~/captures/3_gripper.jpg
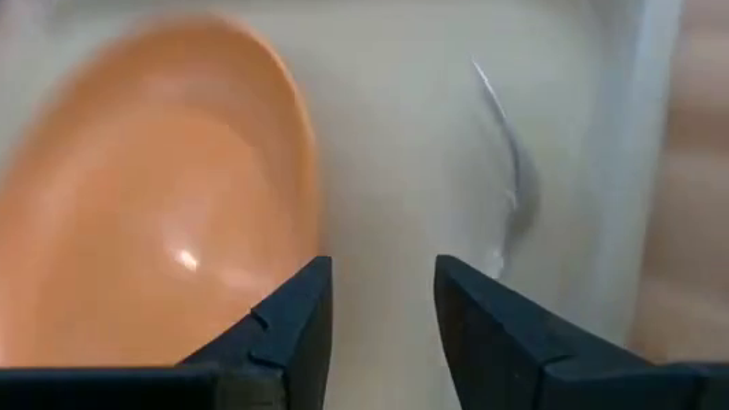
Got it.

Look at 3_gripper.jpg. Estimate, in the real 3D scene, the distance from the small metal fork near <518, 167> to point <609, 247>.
Approx. 4.9 cm.
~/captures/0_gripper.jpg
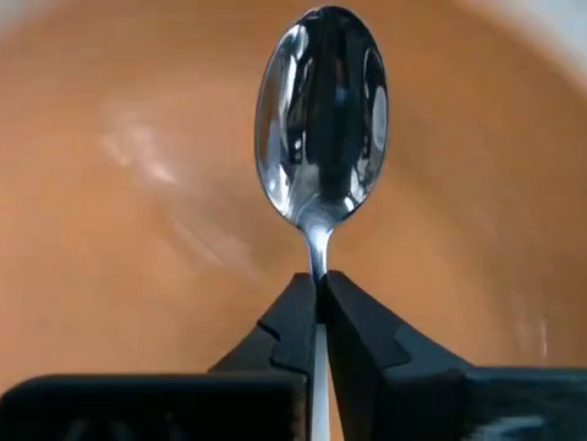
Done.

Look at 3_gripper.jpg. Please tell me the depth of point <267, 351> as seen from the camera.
Approx. 6.1 cm.
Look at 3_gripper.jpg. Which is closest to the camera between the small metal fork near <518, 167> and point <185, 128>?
The small metal fork near <518, 167>.
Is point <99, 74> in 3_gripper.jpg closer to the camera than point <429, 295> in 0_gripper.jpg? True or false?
False.
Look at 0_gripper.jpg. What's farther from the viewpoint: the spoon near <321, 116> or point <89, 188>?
Point <89, 188>.
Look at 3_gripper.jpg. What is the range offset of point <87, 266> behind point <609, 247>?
Approx. 12.5 cm.
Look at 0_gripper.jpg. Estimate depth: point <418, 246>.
Approx. 12.4 cm.
